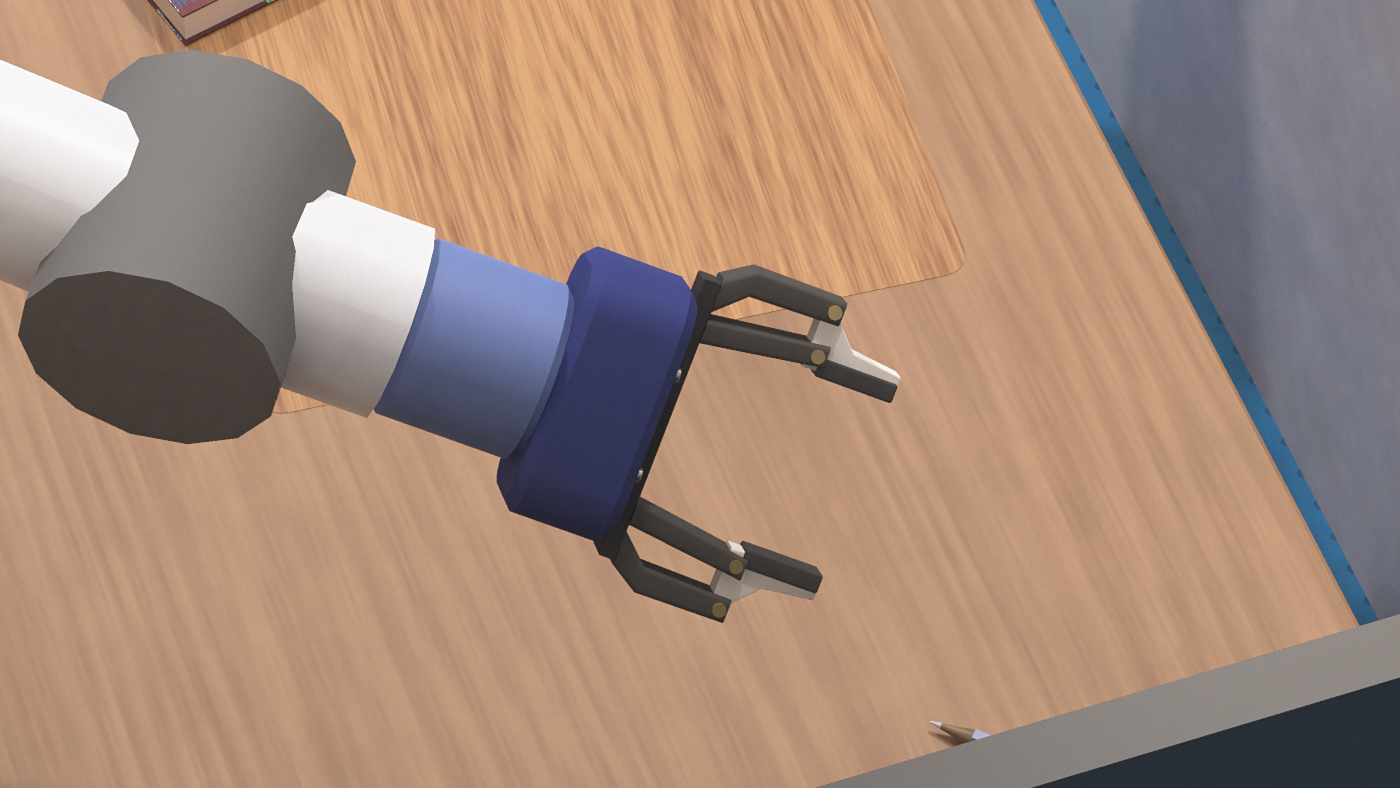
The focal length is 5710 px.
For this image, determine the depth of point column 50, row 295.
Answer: 174 cm.
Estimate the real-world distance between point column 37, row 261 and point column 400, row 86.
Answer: 39 cm.
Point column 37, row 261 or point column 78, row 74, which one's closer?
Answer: Point column 37, row 261.
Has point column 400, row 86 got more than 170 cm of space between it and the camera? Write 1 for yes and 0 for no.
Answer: 1
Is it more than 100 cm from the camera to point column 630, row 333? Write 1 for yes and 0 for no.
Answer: 1
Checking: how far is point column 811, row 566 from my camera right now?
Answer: 183 cm.
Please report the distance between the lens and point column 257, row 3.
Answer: 215 cm.
